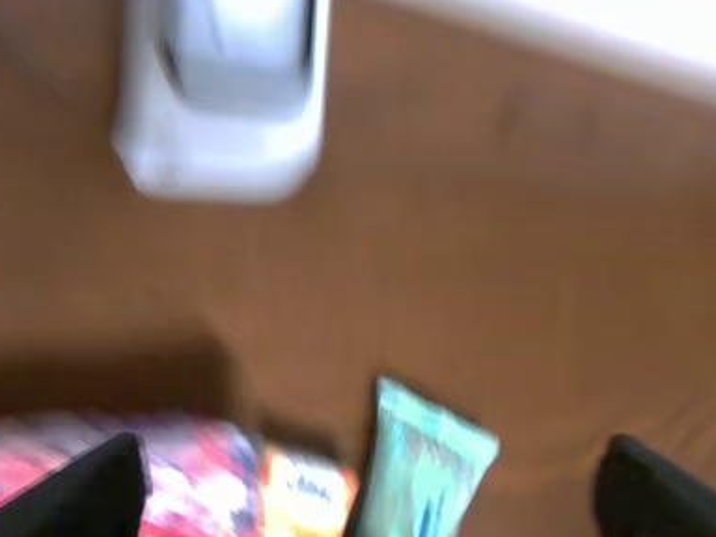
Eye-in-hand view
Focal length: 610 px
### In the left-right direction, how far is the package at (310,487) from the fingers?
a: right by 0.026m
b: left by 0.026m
b

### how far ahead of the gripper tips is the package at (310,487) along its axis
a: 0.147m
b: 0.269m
a

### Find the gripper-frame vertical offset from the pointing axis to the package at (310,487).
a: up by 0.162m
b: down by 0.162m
b

